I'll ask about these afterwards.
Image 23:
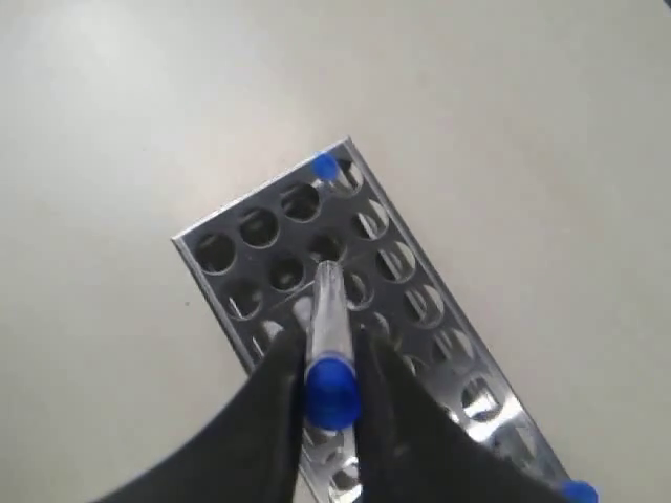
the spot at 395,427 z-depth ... 7.8 cm.
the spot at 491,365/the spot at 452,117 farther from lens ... The spot at 452,117.
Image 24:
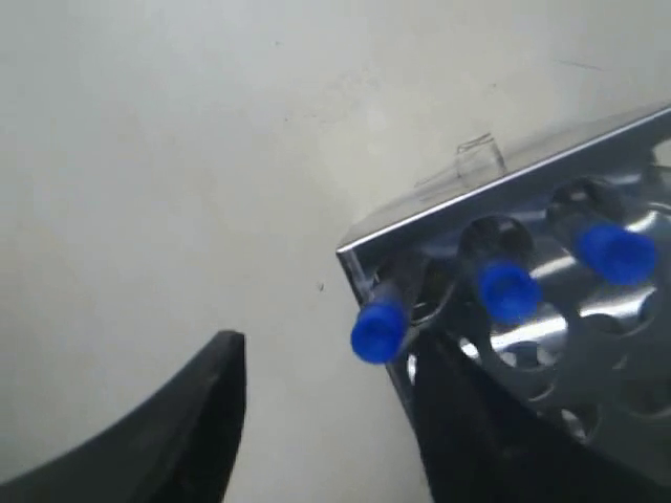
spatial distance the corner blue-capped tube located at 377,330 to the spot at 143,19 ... 19.4 cm.
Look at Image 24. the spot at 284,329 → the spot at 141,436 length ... 16.6 cm.
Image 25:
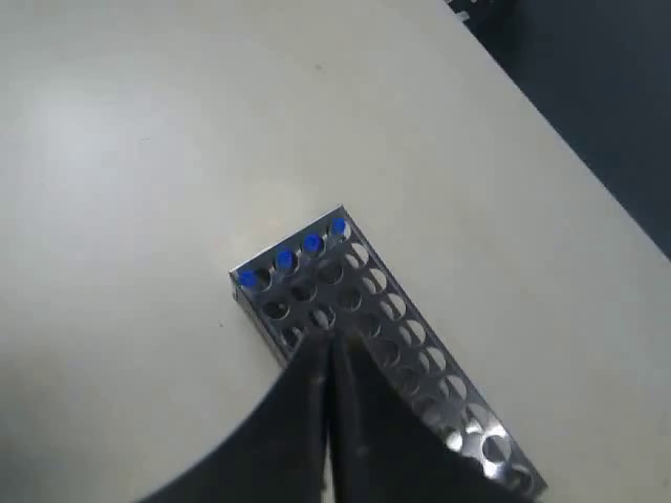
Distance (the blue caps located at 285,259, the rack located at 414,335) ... 11.9 cm.
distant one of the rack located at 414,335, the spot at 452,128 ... The spot at 452,128.
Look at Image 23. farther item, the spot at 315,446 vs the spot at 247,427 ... The spot at 315,446.
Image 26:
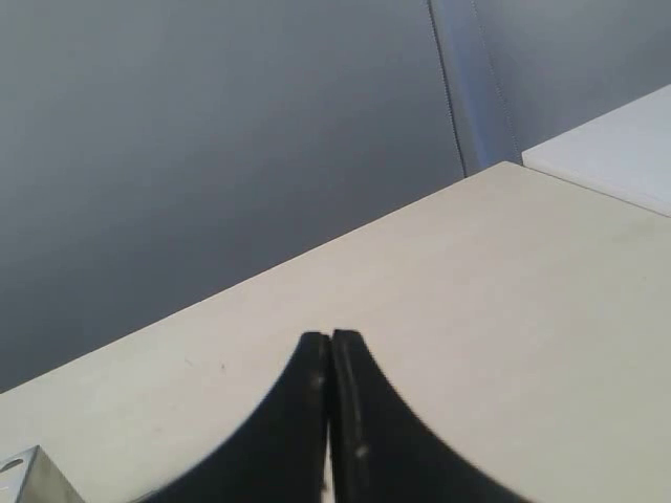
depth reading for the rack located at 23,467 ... 35.7 cm.
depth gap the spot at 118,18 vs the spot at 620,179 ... 19.9 cm.
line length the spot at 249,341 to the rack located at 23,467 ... 23.8 cm.
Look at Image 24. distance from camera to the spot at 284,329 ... 23.9 cm.
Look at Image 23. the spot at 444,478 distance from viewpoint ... 6.4 cm.
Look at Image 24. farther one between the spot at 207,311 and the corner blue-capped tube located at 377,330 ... The spot at 207,311.
